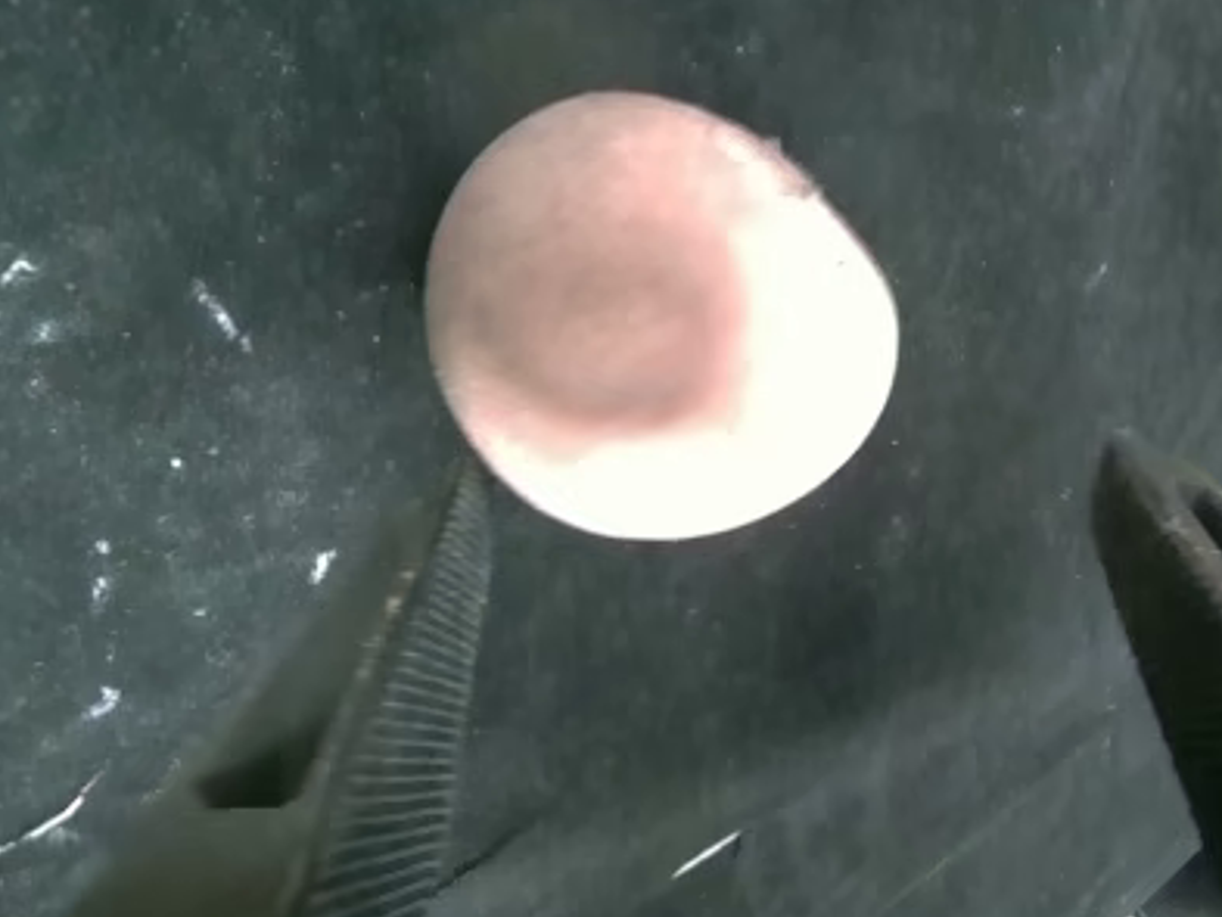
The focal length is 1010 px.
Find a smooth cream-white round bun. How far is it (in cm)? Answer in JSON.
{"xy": [660, 321], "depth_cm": 12.5}
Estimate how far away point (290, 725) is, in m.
0.08
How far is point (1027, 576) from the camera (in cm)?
27.4
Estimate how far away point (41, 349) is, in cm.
12.5
